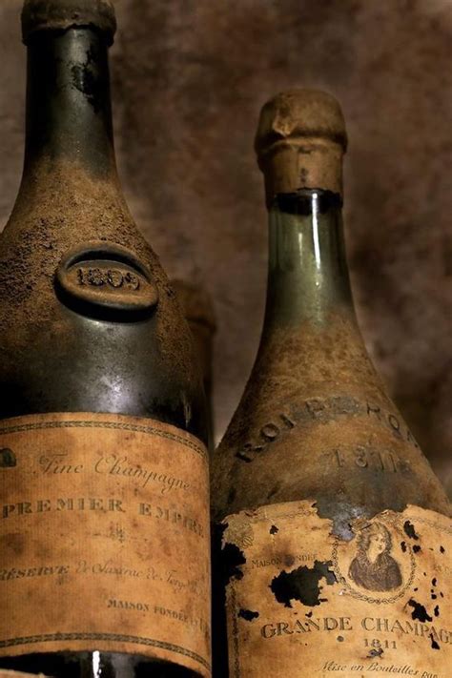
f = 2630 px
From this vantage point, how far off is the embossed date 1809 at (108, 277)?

94.9 centimetres

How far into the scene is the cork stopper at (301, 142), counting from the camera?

108.5 centimetres

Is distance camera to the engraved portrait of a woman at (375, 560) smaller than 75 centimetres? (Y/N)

N

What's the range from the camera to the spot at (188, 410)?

95.0 centimetres

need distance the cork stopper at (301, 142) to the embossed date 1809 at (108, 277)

16.6 centimetres

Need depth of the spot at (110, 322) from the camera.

94.3 centimetres

